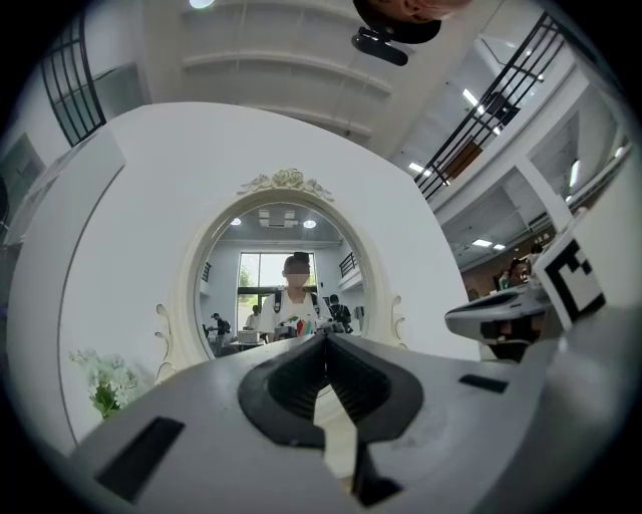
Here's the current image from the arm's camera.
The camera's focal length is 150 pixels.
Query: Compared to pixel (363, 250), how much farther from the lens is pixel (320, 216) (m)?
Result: 0.067
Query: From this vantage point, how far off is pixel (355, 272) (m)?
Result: 0.443
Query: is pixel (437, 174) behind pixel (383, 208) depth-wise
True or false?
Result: true
